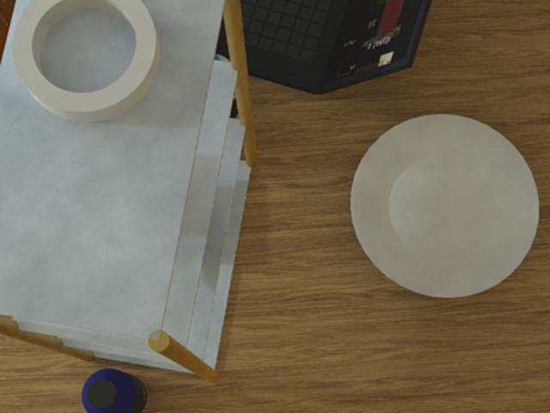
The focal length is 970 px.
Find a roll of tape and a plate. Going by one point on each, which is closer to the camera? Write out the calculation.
Roll of tape: at (94, 101), depth ≈ 69.6 cm
Plate: at (444, 206), depth ≈ 123.7 cm
Compare the depths: 69.6 < 123.7
Answer: roll of tape
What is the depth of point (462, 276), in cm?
120.8
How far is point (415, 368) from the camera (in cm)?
119.7
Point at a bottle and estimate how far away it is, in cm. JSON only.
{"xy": [113, 392], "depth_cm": 104.8}
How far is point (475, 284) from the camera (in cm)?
119.9
